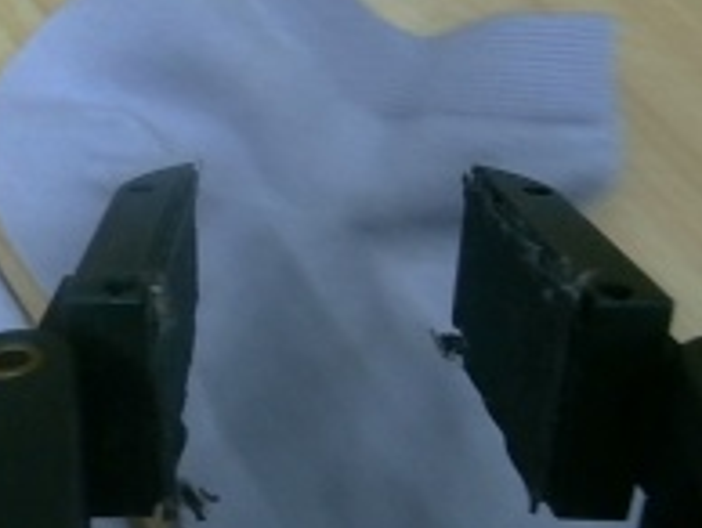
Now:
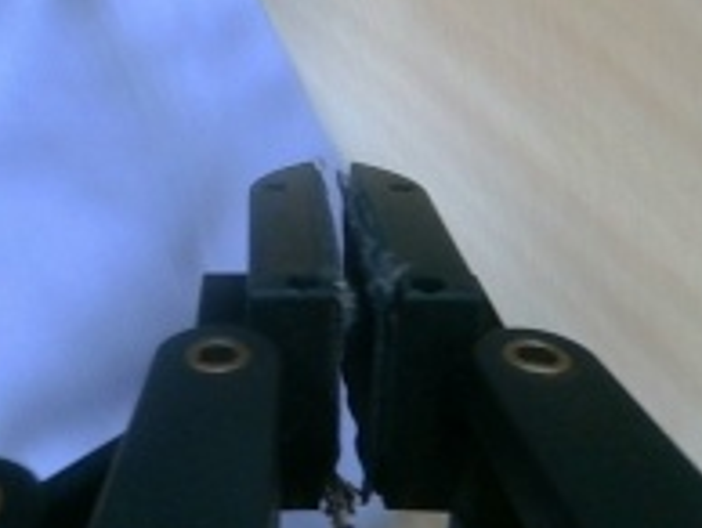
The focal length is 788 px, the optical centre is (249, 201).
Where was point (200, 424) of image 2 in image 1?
on the gripper
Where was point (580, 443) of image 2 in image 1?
on the gripper
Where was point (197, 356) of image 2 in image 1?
on the gripper
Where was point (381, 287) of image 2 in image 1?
on the gripper
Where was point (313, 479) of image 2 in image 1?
on the gripper
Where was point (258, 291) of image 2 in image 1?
on the gripper
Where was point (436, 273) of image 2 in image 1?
on the gripper
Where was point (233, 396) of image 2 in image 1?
on the gripper
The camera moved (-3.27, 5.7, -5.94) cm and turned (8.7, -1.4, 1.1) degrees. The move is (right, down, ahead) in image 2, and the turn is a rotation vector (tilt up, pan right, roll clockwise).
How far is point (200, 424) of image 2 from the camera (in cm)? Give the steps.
Match in image 1: it moves with the camera, so can't triangulate
Estimated depth ≈ 6.2 cm
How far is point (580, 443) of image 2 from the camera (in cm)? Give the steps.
Match in image 1: it moves with the camera, so can't triangulate
Estimated depth ≈ 5.9 cm
